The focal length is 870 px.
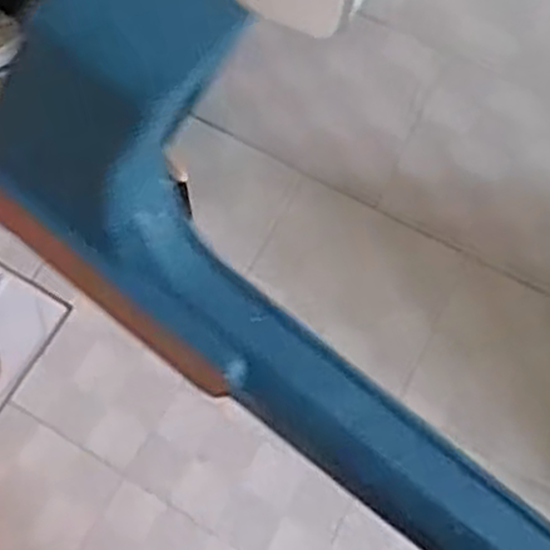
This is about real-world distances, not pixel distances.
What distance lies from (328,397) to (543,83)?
34.34 inches

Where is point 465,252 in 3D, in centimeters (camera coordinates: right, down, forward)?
(30.2, -4.1, 144.5)

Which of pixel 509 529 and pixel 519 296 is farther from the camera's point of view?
pixel 519 296

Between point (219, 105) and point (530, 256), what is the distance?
549 mm

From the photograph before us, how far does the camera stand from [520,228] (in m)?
1.359

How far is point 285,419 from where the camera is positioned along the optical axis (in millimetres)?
332

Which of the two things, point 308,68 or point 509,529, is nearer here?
point 509,529

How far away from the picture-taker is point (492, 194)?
4.365ft

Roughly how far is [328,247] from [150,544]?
0.565m

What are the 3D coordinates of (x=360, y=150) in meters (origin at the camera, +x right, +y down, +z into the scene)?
(0.135, -0.199, 1.392)

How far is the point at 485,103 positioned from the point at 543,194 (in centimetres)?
18.3

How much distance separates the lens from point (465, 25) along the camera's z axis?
1.066 meters

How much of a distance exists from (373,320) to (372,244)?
0.429 feet

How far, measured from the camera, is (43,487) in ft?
4.271

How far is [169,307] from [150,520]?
3.403ft

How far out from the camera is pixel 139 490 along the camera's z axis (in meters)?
1.311

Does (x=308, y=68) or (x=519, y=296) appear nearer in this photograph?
(x=308, y=68)

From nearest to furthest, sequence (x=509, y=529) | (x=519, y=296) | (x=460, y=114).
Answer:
(x=509, y=529) → (x=460, y=114) → (x=519, y=296)

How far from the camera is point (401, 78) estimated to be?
119.9 cm

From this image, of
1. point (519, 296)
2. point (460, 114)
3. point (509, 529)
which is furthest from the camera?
point (519, 296)

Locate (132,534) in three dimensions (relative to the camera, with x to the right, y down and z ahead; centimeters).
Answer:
(-20.5, 36.3, 128.4)

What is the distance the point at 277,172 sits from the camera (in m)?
1.523

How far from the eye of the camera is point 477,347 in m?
1.453
